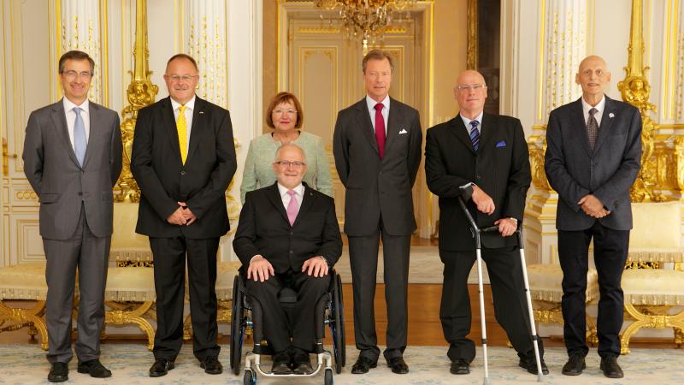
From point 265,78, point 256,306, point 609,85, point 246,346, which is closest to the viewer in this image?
point 256,306

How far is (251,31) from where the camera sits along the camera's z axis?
617 centimetres

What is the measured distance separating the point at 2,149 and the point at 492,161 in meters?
4.54

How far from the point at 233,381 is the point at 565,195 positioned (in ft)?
6.44

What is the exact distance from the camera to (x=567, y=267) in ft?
13.7

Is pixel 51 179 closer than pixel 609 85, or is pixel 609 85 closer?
pixel 51 179

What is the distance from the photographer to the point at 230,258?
6.06 m

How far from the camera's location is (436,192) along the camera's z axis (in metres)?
4.07

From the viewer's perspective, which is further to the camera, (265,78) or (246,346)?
(265,78)

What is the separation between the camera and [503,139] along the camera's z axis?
161 inches

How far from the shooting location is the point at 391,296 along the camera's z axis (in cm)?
422

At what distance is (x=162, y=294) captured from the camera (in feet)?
13.6

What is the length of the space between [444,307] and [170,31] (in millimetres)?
3286

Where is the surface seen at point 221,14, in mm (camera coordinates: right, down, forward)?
(-913, -1345, 5926)

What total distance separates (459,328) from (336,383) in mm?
742

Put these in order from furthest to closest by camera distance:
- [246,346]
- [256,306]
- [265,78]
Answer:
[265,78] > [246,346] > [256,306]

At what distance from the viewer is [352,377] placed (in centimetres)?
406

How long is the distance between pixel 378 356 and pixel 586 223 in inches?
51.6

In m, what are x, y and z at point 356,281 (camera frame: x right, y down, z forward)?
(0.08, 0.48, 4.22)

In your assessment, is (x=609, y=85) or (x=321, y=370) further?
(x=609, y=85)

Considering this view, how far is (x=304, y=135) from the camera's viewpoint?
449 centimetres

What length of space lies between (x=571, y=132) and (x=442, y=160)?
2.27 ft

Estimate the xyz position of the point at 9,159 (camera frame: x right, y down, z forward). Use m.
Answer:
(-2.86, -0.28, 6.76)
